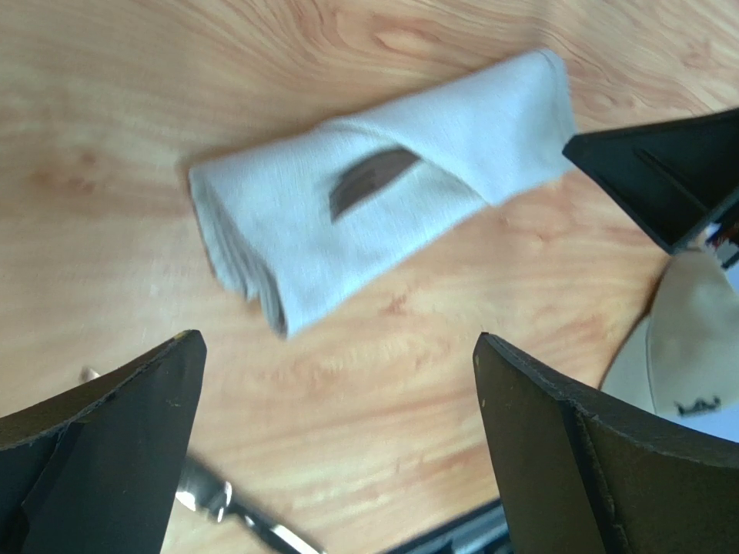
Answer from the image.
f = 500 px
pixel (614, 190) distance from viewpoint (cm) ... 26
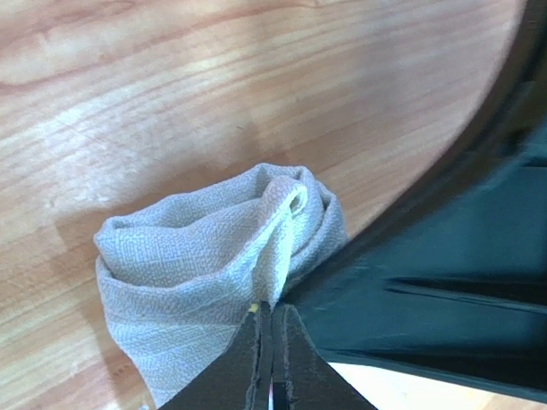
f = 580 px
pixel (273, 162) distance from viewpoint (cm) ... 19
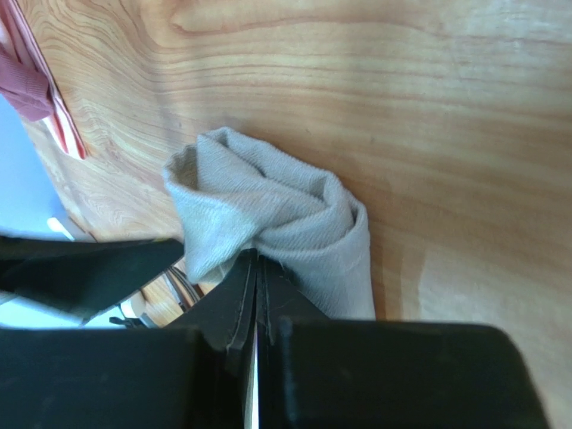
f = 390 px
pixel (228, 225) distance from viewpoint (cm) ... 12
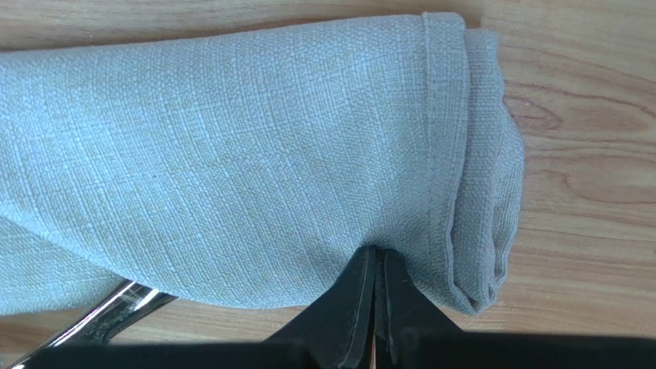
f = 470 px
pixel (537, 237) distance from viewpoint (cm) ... 15
